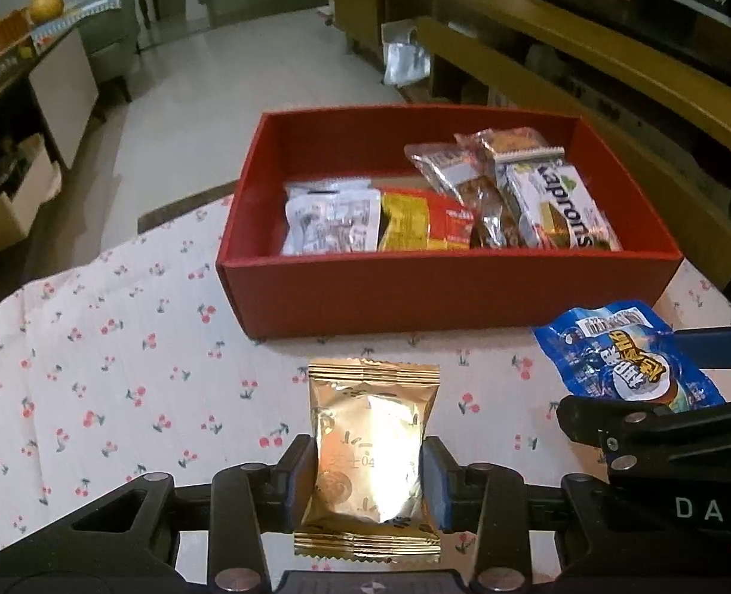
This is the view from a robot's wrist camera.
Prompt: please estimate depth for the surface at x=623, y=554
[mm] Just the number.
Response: 56

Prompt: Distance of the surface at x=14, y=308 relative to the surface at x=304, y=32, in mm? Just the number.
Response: 1873

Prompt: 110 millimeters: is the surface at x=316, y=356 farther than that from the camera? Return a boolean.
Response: true

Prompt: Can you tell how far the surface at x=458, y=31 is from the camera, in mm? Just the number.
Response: 638

